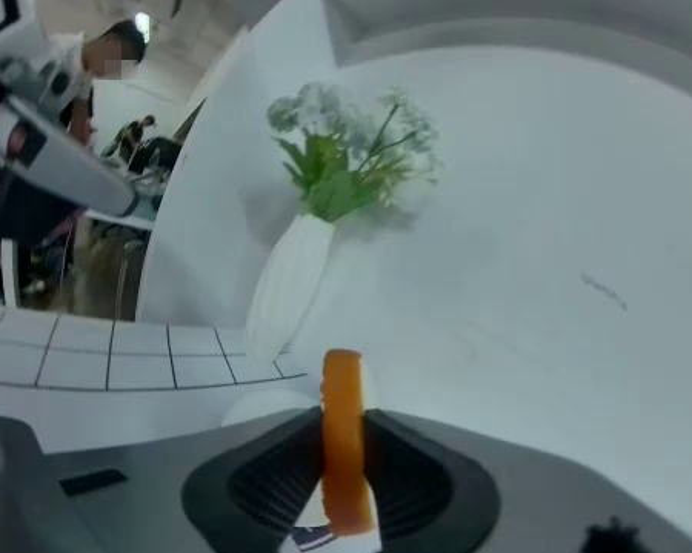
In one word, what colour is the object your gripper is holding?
Orange
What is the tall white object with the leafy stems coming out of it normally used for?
It is used for holding and displaying flowers.
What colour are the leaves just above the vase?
Green
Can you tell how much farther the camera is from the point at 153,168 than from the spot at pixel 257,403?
1.058m
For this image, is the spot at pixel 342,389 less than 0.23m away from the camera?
Yes
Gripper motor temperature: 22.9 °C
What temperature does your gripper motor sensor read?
22.9 °C
